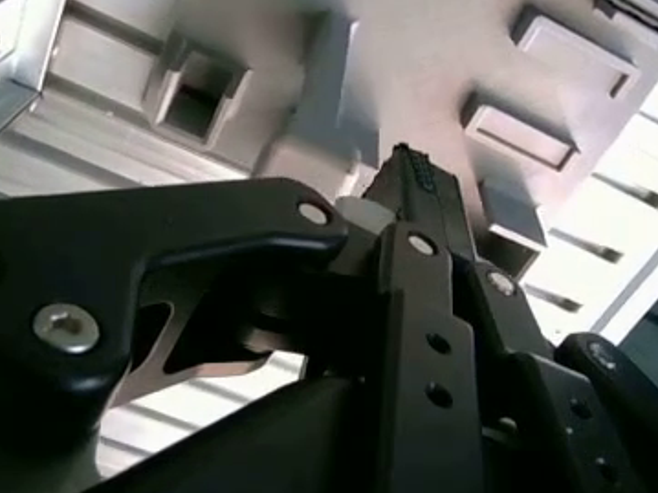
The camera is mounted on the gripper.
<question>How big is the depth gap between the point at column 565, row 2 and the point at column 405, row 361?</question>
<answer>Around 23.1 centimetres deeper.</answer>
<question>does the point at column 407, row 98 exceed 20 centimetres in distance from the camera
True or false?</question>
<answer>True</answer>
<question>Please determine how far apart the point at column 565, row 2 and the point at column 246, row 54 are.</question>
<answer>roughly 14.8 centimetres</answer>
<question>Which is nearer to us in this shot, the point at column 374, row 19 or the point at column 429, row 237?</question>
<answer>The point at column 429, row 237.</answer>
<question>how far is it the point at column 374, row 19 to the point at column 175, row 15</question>
<answer>About 9.2 centimetres.</answer>
